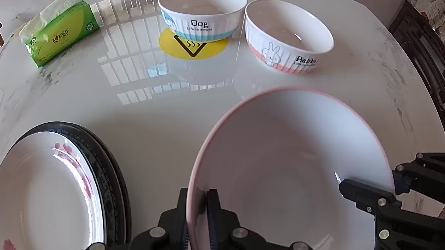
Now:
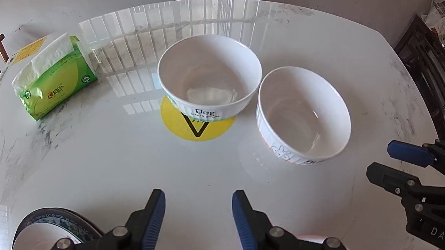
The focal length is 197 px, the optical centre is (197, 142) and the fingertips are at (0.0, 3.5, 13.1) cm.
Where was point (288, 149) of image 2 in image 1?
[277, 43]
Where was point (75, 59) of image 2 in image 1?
[81, 7]
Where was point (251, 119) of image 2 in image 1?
[242, 43]
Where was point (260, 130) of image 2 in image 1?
[250, 41]
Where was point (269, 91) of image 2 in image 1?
[256, 16]
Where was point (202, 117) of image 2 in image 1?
[197, 32]
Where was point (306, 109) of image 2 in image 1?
[291, 34]
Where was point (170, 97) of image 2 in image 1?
[167, 14]
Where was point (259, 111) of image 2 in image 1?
[247, 21]
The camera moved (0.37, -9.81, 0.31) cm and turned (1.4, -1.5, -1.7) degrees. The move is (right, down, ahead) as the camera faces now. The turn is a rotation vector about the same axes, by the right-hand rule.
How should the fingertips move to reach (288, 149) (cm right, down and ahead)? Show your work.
Match in image 1: (277, 43)
Lens distortion: too large to triangulate
Depth by eye ~ 16.3 cm
Right of the camera ~ 8.2 cm
Down from the camera ~ 0.6 cm
Offset = (right, down, depth) - fingertips = (8.2, 0.6, 16.3) - (0.0, 3.5, 13.1) = (8.2, -2.9, 3.2) cm
If I closed now, would that point be between the fingertips? no
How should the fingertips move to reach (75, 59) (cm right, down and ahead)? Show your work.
Match in image 1: (81, 7)
Lens distortion: too large to triangulate
Depth by eye ~ 22.9 cm
Right of the camera ~ -18.0 cm
Down from the camera ~ -12.1 cm
Offset = (right, down, depth) - fingertips = (-18.0, -12.1, 22.9) - (0.0, 3.5, 13.1) = (-18.0, -15.6, 9.8) cm
If I closed now, would that point be between the fingertips? no
